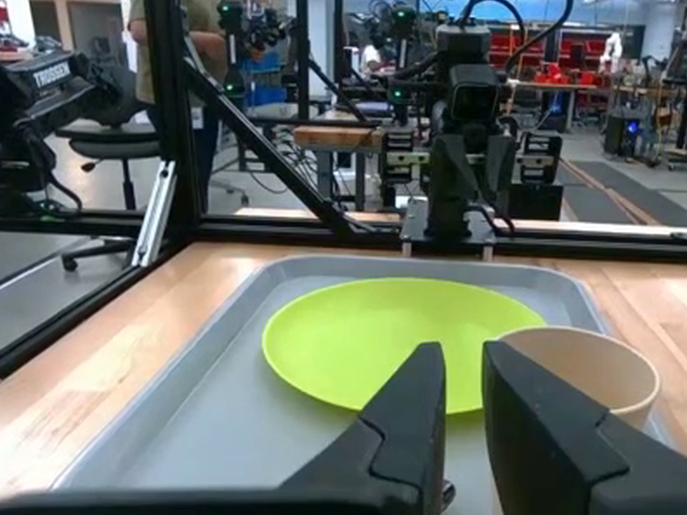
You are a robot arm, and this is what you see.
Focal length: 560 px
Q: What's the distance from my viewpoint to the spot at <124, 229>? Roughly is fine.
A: Approximately 79 cm.
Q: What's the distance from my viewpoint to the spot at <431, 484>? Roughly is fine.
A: Approximately 6 cm.
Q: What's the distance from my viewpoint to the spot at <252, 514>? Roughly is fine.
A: Approximately 3 cm.
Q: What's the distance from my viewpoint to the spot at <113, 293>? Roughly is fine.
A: Approximately 62 cm.
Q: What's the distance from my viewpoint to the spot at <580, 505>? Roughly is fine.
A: Approximately 6 cm.
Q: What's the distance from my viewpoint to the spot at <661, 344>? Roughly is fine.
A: Approximately 49 cm.
